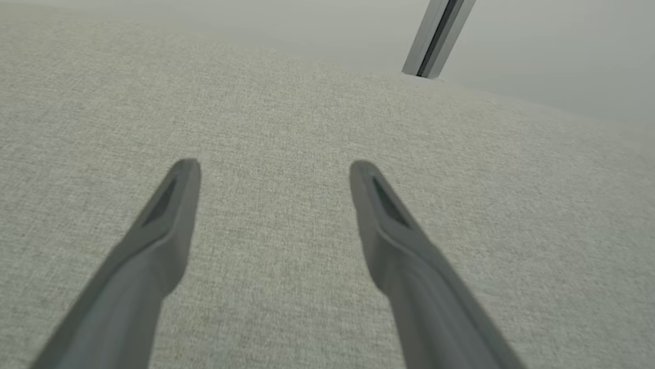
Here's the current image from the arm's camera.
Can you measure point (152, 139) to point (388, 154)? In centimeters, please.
15.4 centimeters
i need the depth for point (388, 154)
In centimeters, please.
27.4 centimeters
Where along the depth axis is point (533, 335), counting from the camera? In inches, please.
7.8 inches
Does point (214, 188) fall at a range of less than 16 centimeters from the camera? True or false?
false
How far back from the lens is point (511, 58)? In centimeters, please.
70.8 centimeters
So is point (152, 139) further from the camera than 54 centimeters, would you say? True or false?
false
